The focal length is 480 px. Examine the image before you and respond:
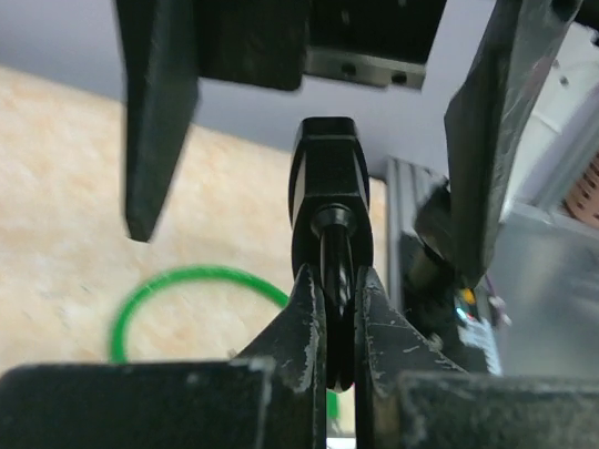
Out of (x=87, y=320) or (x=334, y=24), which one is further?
(x=87, y=320)

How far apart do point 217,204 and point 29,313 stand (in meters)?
0.250

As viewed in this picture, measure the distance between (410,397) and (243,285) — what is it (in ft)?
1.664

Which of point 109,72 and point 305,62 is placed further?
point 109,72

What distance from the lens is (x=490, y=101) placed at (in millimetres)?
130

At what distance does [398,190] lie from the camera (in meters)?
0.766

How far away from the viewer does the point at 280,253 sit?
1.931 feet

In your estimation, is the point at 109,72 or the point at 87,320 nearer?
the point at 87,320

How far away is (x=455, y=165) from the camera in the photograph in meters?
0.155

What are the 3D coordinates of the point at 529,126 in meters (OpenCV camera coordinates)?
(0.218, -0.092, 0.433)

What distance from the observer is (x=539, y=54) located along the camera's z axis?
125 millimetres

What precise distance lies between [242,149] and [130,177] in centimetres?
62.6

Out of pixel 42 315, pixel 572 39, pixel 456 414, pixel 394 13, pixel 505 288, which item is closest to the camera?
pixel 456 414

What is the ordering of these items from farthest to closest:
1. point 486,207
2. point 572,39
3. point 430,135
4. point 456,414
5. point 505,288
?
point 430,135, point 505,288, point 572,39, point 486,207, point 456,414

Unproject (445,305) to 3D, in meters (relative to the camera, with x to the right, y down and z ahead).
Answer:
(0.174, 0.096, 0.559)

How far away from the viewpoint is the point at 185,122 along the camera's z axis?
16.4 centimetres

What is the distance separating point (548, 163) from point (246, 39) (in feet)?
2.520

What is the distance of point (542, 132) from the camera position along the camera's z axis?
0.432m

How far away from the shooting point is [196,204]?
2.041 ft

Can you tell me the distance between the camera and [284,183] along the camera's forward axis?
0.704 metres

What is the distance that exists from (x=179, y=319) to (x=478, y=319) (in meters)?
0.351

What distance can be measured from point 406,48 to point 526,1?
0.200ft

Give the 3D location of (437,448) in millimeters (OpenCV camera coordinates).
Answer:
(10, 16, 34)
